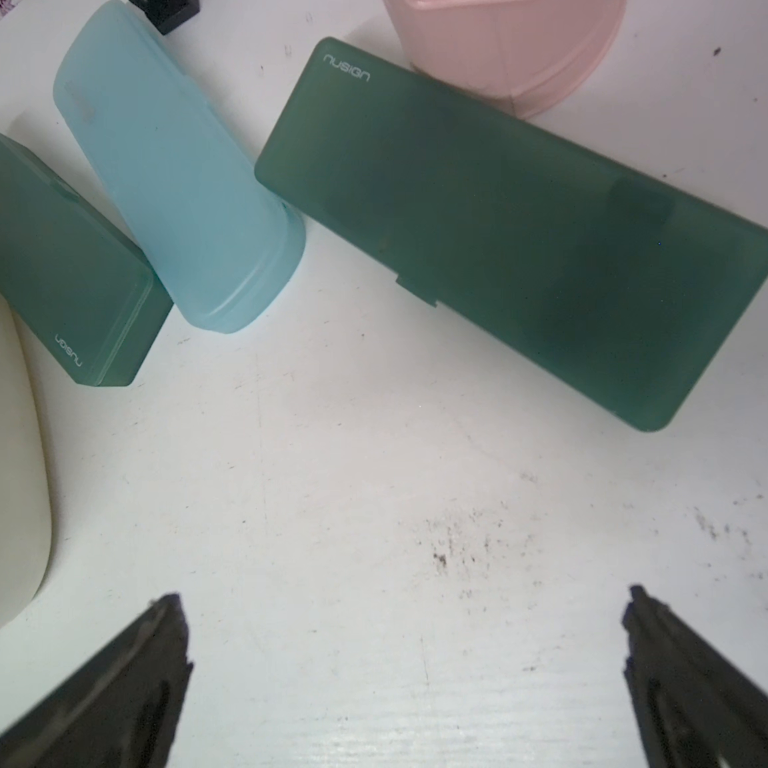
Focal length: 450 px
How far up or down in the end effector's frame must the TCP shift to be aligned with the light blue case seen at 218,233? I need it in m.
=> Up: 0.044 m
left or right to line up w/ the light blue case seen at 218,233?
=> Left
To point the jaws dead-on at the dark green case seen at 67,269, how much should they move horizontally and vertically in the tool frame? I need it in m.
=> Left: 0.181 m / up: 0.022 m
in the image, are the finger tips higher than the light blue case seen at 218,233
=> No
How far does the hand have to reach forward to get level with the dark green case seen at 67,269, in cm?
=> 17.8 cm
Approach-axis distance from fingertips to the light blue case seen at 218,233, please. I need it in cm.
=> 16.1 cm
